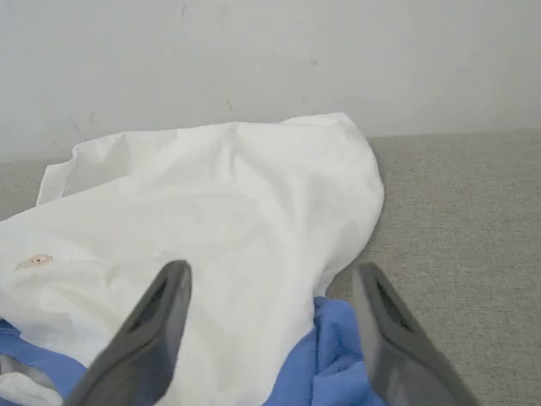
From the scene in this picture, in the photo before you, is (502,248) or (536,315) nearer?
(536,315)

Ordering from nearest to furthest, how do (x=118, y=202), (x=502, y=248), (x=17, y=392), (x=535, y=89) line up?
(x=17, y=392), (x=502, y=248), (x=118, y=202), (x=535, y=89)

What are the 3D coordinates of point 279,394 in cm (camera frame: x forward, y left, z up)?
(20.5, -0.4, -9.4)

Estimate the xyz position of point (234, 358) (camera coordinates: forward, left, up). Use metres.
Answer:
(0.240, 0.021, -0.090)

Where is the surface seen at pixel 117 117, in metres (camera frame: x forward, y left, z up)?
(0.655, 0.234, 0.129)

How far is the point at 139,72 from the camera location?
0.600m

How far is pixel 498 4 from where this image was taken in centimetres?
46.5

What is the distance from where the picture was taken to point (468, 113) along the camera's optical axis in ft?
1.783

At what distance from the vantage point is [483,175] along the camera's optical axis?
1.157ft

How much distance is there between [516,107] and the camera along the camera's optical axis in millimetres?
527

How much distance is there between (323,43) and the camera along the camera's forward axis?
0.527 m

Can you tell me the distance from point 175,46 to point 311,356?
476mm

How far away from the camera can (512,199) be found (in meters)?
0.320

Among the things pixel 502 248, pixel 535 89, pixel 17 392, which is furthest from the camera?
pixel 535 89

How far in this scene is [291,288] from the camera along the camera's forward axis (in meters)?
0.265

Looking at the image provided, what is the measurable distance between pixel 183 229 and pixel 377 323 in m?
0.269

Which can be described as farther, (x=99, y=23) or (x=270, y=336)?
(x=99, y=23)

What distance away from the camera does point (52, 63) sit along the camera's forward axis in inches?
24.43

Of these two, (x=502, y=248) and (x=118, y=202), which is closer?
(x=502, y=248)

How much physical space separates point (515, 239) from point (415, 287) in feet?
0.272

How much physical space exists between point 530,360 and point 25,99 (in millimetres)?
733

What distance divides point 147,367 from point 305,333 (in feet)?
0.521

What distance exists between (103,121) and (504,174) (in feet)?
1.842
